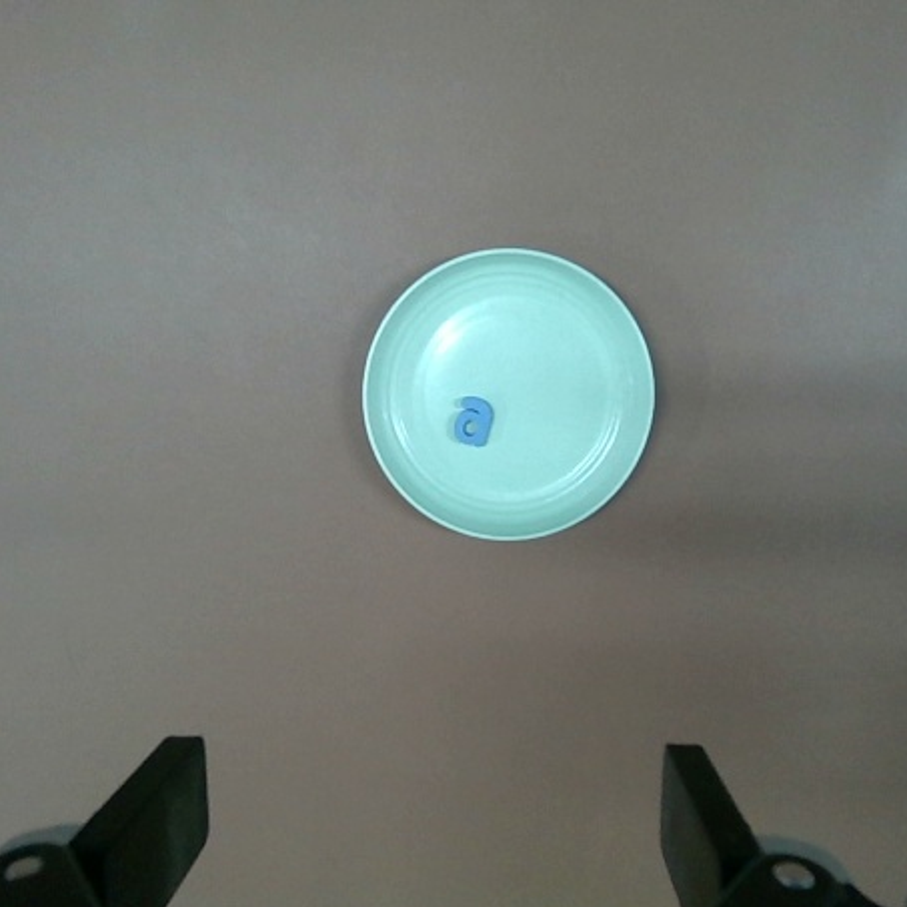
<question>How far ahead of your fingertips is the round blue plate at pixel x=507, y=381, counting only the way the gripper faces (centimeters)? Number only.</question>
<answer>39.7</answer>
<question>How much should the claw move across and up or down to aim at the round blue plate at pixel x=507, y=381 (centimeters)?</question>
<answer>right 2.6, then up 10.4</answer>
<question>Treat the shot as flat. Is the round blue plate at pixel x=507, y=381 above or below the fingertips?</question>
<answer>above</answer>
